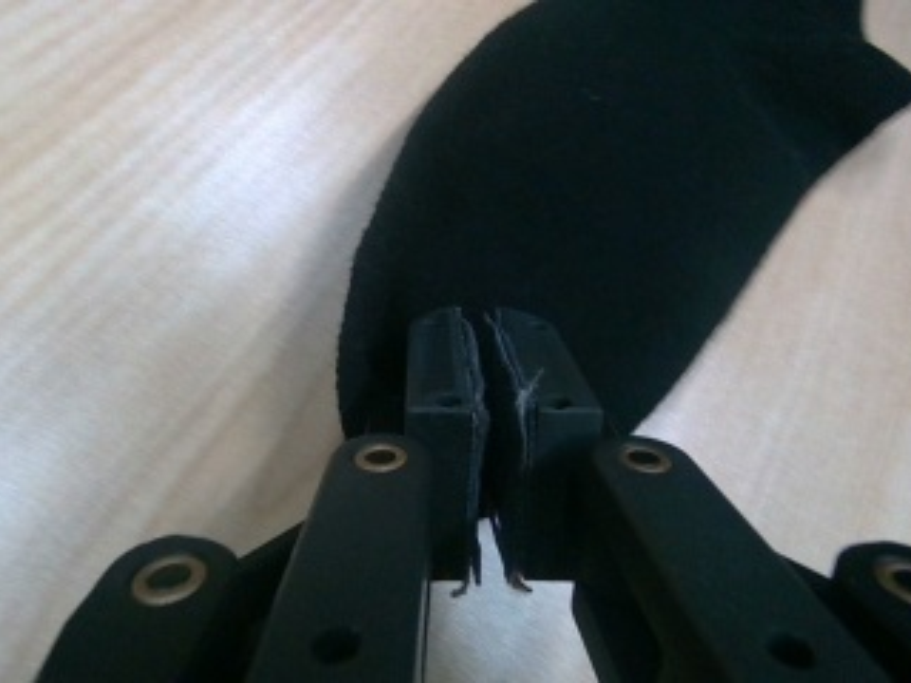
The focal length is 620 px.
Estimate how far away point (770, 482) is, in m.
0.122
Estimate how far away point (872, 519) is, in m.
0.125
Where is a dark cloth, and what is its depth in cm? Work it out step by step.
Position in the image: (613, 172)
Endpoints: (447, 83), (719, 317)
Size in the image = √((719 - 447)² + (317 - 83)²) = 359 px
Physical size ≈ 7.8 cm
Distance = focal length × physical size / size in the image = 620 × 7.8 / 359 = 13.5 cm
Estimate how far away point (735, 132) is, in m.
0.156
